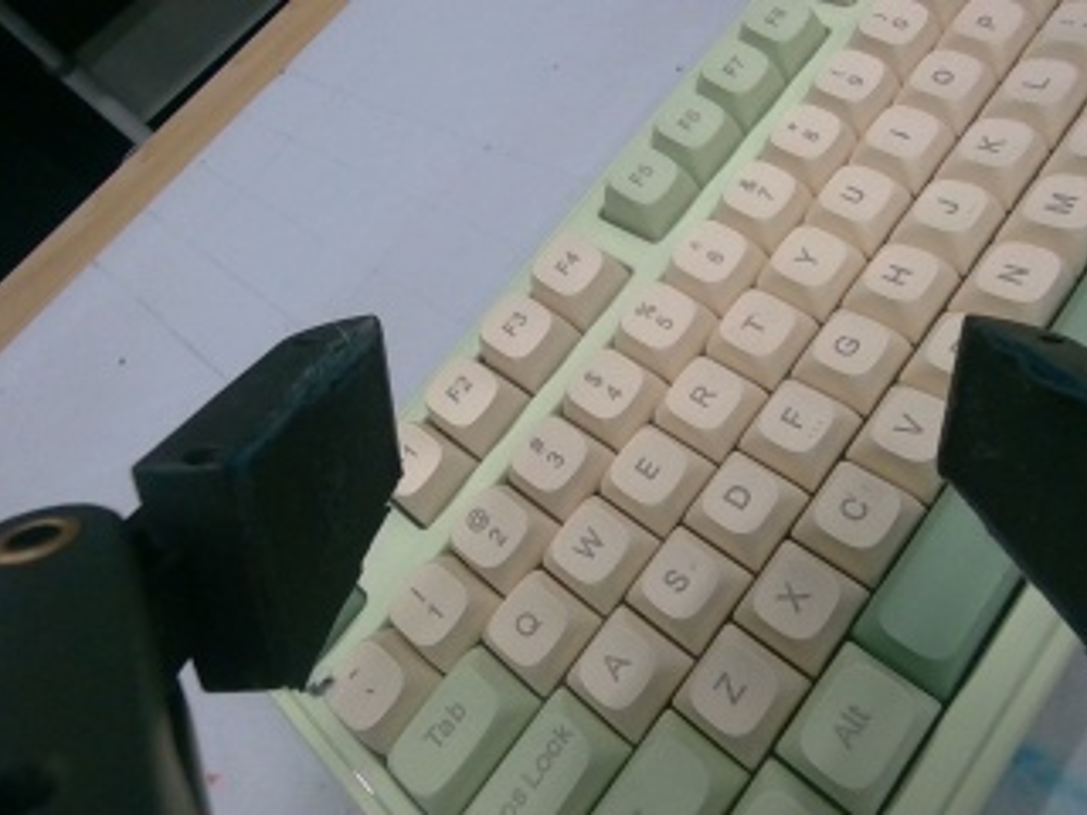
Q1. Hey, how wide's the letter key at 711,446?
[1] 2.3 inches [2] 1.2 inches [3] 0.6 inches
A1. 3

